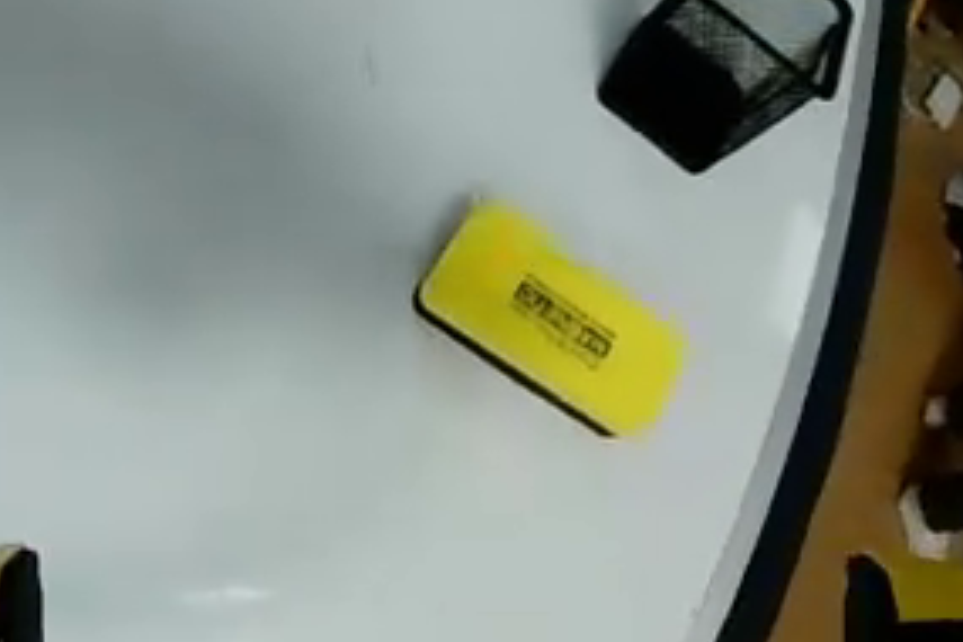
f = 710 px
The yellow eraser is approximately 5.4 cm in width.
